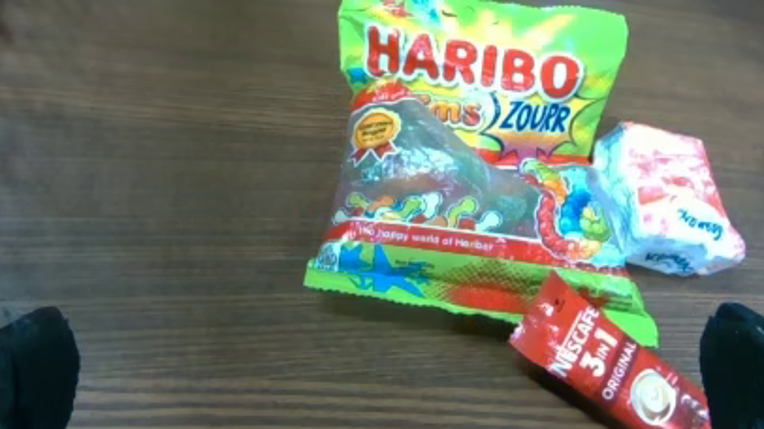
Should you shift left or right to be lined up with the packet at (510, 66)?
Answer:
right
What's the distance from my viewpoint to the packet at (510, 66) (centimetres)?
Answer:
29.2 cm
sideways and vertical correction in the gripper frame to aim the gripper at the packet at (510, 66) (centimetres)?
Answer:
right: 5.6 cm, down: 3.1 cm
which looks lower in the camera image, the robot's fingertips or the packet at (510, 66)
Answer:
the robot's fingertips
